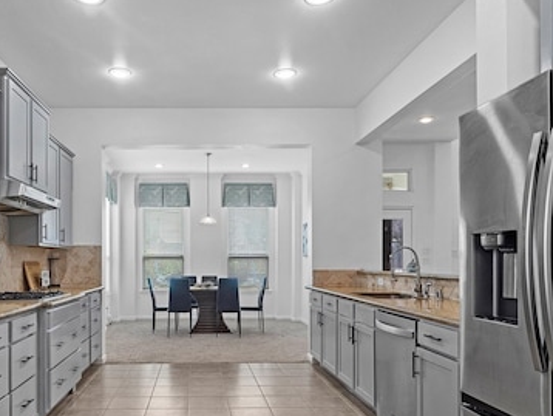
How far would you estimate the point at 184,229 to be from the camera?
9.77m

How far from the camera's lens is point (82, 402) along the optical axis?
3.85 meters

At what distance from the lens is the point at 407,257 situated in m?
8.11

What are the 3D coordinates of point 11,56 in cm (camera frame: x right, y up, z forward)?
(-225, 128, 422)

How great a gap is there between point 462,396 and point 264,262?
26.6 feet

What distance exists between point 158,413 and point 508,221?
9.56 ft

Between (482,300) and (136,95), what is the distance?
4379 millimetres

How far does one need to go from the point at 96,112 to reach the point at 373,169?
321 centimetres

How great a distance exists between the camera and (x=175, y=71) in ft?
15.7

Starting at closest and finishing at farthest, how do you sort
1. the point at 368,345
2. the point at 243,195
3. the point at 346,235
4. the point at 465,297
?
the point at 465,297 → the point at 368,345 → the point at 346,235 → the point at 243,195

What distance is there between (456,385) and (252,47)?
118 inches

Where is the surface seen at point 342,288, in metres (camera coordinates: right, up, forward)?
(0.71, -0.91, 5.83)

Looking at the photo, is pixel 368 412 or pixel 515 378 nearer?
pixel 515 378

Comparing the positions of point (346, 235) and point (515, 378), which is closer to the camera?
point (515, 378)

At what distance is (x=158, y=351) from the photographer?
610cm

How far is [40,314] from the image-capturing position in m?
3.26

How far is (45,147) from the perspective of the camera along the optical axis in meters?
4.22

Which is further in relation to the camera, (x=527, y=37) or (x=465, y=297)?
(x=527, y=37)

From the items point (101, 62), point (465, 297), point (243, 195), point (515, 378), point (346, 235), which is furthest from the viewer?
point (243, 195)

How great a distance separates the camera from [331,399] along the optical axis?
13.8ft

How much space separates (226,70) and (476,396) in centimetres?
373

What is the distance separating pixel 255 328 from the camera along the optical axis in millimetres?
8429

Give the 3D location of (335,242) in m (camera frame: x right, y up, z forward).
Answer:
(0.65, -0.41, 6.00)
